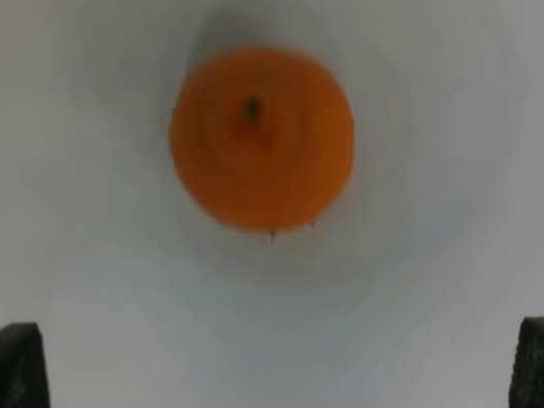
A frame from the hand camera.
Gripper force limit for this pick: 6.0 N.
**Question:** Assess if the spot at (507, 207) is at a larger distance from the camera than the spot at (320, 86). Write 1 for yes and 0 for no.
**Answer:** 1

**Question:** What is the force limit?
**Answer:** 6.0 N

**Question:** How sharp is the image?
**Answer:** Blurry and low detail

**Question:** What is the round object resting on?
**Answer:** A plain, pale surface

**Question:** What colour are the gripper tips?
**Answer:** The gripper tips are black.

**Question:** Which is the closer of the two, the spot at (281, 158) or the spot at (69, 359)?
**Answer:** The spot at (281, 158)

**Question:** Give me the depth of the orange near (260, 135). No need to be exact.
**Answer:** 9 inches

